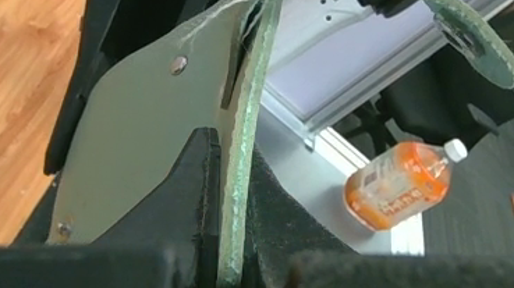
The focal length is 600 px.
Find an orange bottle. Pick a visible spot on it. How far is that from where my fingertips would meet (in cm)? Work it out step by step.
Where the fingertips would meet: pixel (229, 135), depth: about 14.9 cm
Orange bottle: pixel (400, 185), depth: about 92.3 cm
Ahead = object depth - fingertip depth = 92.3 - 14.9 = 77.4 cm
Right of the fingertips: about 25.9 cm
Down from the fingertips: about 17.4 cm
Straight-line distance = sqrt(ahead^2 + right^2 + down^2) = sqrt(77.4^2 + 25.9^2 + 17.4^2) = 83.5 cm
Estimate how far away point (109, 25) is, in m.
0.232
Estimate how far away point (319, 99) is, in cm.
102.2
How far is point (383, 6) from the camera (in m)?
0.615
